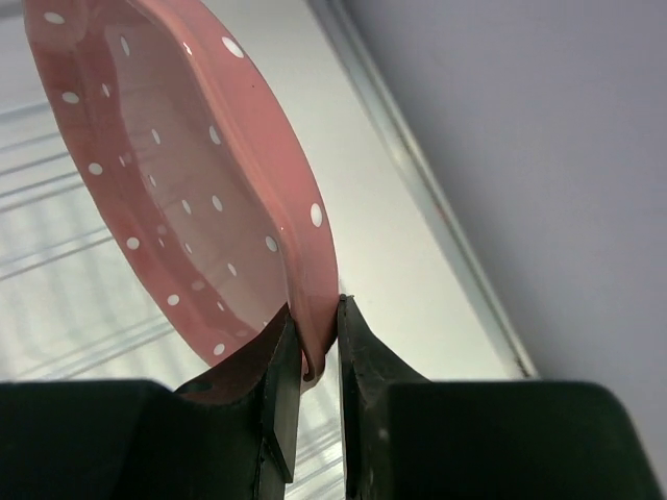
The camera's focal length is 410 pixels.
Query: How much further away from here is pixel column 24, row 317 than the pink plate at pixel column 188, row 177? Use cm.
Result: 18.2
Query: Guess how far pixel column 231, row 190 is from the lens. Use cm.
Result: 18.3
Query: distance camera pixel column 101, row 307
Use cm.
Result: 39.9
Query: In terms of distance to the camera, which is greater: pixel column 650, row 310 or pixel column 147, row 464?
Result: pixel column 650, row 310
